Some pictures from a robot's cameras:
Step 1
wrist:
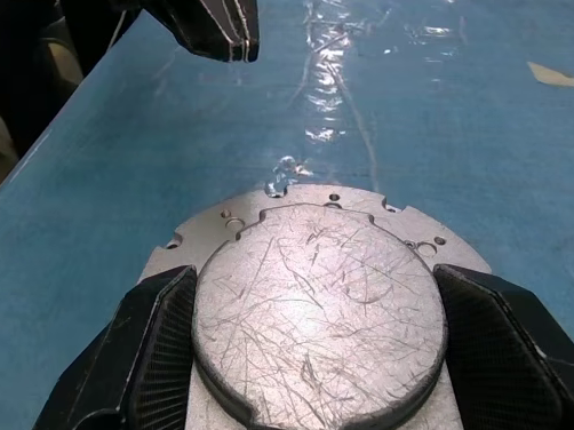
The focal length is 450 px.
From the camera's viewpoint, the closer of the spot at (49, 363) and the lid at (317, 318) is the lid at (317, 318).
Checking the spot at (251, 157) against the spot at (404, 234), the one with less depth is the spot at (404, 234).
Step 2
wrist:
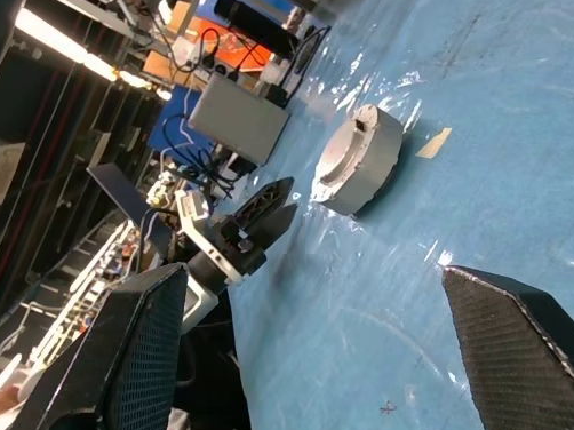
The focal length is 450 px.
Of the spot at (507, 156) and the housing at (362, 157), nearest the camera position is the spot at (507, 156).
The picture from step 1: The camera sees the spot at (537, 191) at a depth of 20 cm.
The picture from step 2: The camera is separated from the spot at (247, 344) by 46 cm.
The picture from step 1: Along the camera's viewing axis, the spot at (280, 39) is 30 cm out.
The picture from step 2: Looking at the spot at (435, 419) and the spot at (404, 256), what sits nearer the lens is the spot at (435, 419).
